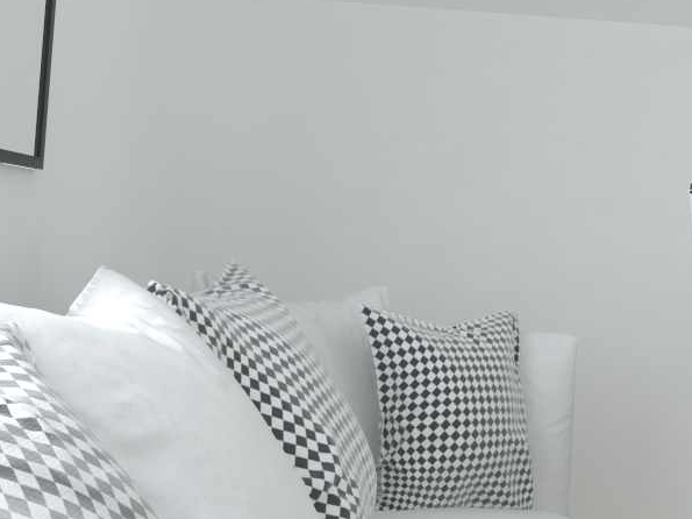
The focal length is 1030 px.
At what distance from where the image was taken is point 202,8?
117 inches

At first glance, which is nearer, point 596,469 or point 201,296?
point 201,296

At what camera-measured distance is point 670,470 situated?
293cm

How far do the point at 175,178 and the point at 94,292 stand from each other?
5.69ft

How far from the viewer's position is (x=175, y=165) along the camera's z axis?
2.95 meters

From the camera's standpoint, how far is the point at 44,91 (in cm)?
181

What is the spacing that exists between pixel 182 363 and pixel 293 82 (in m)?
2.00

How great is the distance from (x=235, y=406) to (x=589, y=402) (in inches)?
80.1

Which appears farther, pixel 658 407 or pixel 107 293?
pixel 658 407

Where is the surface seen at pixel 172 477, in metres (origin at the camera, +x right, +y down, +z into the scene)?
(-0.15, 0.19, 0.91)

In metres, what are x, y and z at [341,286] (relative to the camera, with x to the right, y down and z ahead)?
(-0.01, 0.08, 2.96)

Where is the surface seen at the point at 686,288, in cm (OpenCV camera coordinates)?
(98, 8, 291)

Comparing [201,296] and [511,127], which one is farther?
[511,127]

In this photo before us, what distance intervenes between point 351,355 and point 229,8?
134 cm

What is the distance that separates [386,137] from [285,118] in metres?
0.29

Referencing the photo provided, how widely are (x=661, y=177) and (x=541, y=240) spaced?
393 mm

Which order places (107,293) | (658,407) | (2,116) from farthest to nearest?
(658,407)
(2,116)
(107,293)

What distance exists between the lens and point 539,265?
2.93 metres

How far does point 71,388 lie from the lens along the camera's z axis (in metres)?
0.87

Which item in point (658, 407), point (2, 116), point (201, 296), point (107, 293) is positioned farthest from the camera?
point (658, 407)

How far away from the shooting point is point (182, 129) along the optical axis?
117 inches

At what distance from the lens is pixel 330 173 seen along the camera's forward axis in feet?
9.69

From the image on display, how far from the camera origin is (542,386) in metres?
2.23
